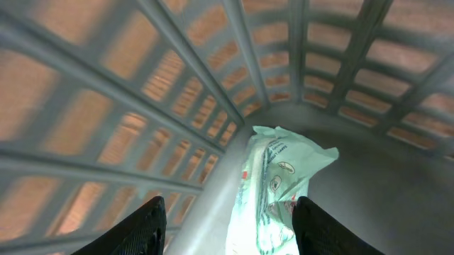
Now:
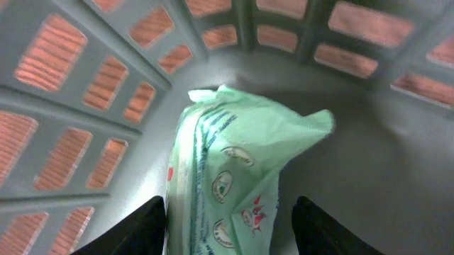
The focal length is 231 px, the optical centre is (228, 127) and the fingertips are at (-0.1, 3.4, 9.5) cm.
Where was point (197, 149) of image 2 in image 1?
[265, 161]
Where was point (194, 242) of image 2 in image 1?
[259, 212]
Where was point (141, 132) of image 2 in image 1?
[225, 151]
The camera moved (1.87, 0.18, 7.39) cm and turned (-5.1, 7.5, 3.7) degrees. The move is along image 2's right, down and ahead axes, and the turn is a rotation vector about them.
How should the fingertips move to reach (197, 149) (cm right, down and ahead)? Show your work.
Match in image 1: (265, 161)
Lens distortion: small
With the camera's turn undone = (265, 161) rotated by (5.1, -7.5, -3.7) degrees = (236, 138)
Parallax in x = 236 − 197 = 39 px
Pixels from centre = 236 − 228 = 8 px
Depth = (focal length × move right − pixels from centre × move ahead) ÷ parallax = (231 × 1.87 − 8 × 7.39) ÷ 39 = (431.97 − 59.12) ÷ 39 = 372.85 ÷ 39 = 9.6 cm
Right of the camera = (x − centre x) × depth ÷ focal length = (197 − 228) × 9.6 ÷ 231 = -1.3 cm
Down from the camera = (y − centre y) × depth ÷ focal length = (149 − 127) × 9.6 ÷ 231 = 0.9 cm
From the fingertips = (right, down, depth) − fingertips = (-1.3, 0.9, 9.6) − (-0.1, 3.4, 9.5) = (-1.2, -2.5, 0.1) cm
Would closing now pinch that exact spot? no
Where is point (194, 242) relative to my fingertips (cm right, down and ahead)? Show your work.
Match in image 1: (259, 212)
Lens distortion: small
With the camera's turn undone = (259, 212) rotated by (5.1, -7.5, -3.7) degrees = (233, 187)
Parallax in y = 187 − 242 = -55 px
Pixels from centre = 187 − 127 = 60 px
Depth = (focal length × move down − pixels from centre × move ahead) ÷ parallax = (231 × 0.18 − 60 × 7.39) ÷ (-55) = (41.58 − 443.4) ÷ (-55) = -401.82 ÷ (-55) = 7.3 cm
Right of the camera = (x − centre x) × depth ÷ focal length = (194 − 228) × 7.3 ÷ 231 = -1.1 cm
Down from the camera = (y − centre y) × depth ÷ focal length = (242 − 127) × 7.3 ÷ 231 = 3.6 cm
From the fingertips = (right, down, depth) − fingertips = (-1.1, 3.6, 7.3) − (-0.1, 3.4, 9.5) = (-1.0, 0.2, -2.2) cm
Would closing now pinch that exact spot? yes
